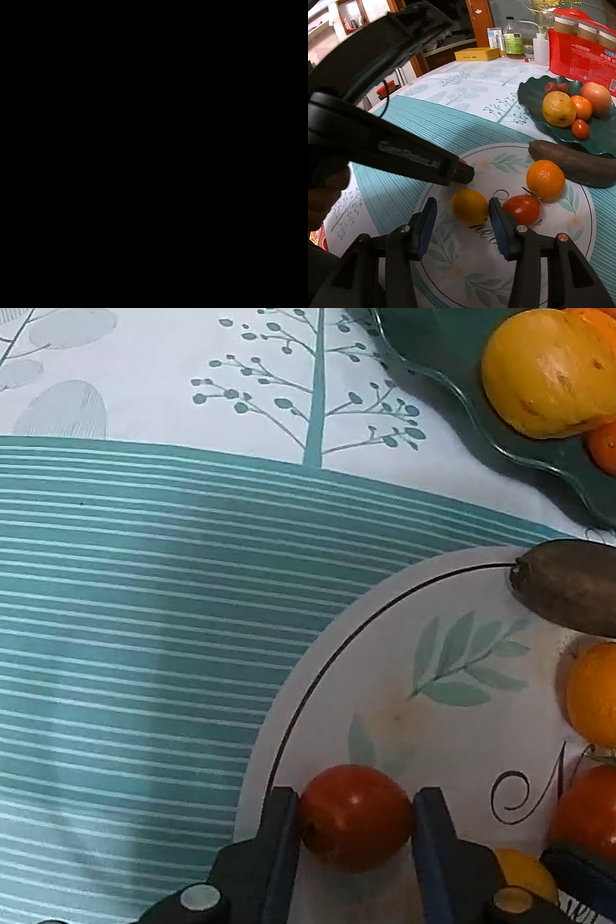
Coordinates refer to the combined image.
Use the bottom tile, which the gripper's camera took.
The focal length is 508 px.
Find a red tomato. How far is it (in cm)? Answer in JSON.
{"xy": [354, 819], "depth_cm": 11.0}
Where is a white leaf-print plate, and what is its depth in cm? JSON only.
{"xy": [351, 679], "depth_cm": 14.1}
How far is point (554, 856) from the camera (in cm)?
12.7
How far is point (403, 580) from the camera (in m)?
0.152
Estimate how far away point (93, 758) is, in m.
0.119
